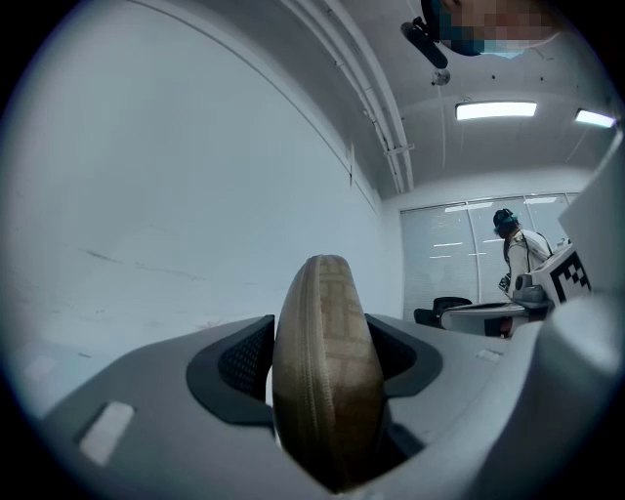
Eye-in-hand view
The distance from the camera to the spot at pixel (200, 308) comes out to 0.35 m.
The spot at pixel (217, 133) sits 0.39 m from the camera.
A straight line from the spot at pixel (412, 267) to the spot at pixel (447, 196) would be 1.22 m long.
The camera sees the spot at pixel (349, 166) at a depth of 1.28 m.
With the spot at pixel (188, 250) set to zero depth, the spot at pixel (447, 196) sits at 1.37 m.
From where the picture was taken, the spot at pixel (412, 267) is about 1.86 m away.
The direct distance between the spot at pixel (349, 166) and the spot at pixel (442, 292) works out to 1.95 m.
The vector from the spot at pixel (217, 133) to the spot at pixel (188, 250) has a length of 0.42 m.
